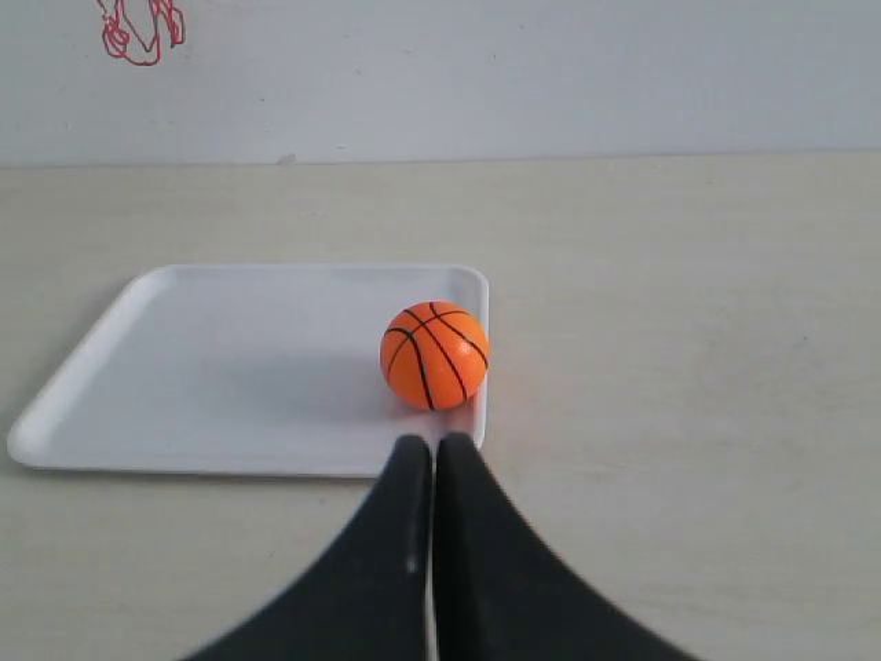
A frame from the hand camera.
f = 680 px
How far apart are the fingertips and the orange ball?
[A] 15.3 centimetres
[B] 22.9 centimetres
B
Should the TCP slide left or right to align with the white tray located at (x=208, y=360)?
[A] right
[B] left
B
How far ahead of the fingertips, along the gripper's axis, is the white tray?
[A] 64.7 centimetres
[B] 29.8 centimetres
B
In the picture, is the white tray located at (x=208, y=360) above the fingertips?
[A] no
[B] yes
B
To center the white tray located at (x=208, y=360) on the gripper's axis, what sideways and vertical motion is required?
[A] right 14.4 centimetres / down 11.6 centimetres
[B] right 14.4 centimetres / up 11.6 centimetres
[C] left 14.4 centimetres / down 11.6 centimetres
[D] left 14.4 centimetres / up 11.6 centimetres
C
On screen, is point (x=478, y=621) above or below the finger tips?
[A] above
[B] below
B
